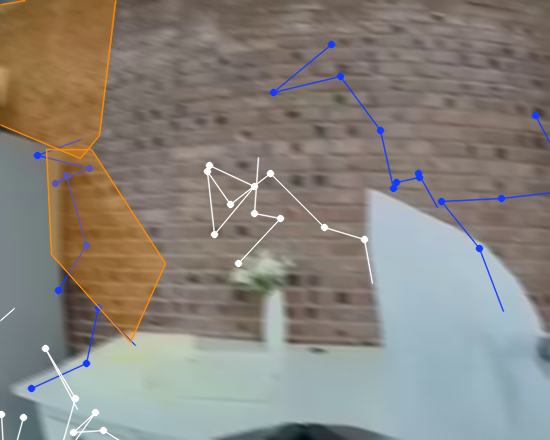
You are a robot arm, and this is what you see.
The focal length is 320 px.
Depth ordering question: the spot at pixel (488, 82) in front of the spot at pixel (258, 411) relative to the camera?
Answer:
no
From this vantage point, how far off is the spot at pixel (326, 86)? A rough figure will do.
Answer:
116 cm
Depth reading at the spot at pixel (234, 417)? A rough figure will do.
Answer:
60 cm
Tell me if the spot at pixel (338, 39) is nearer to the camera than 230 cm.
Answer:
yes
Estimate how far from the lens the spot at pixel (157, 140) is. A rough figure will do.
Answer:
127 cm
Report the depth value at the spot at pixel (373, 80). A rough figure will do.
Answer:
113 cm
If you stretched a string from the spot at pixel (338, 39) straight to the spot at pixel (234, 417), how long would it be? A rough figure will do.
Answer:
128 cm
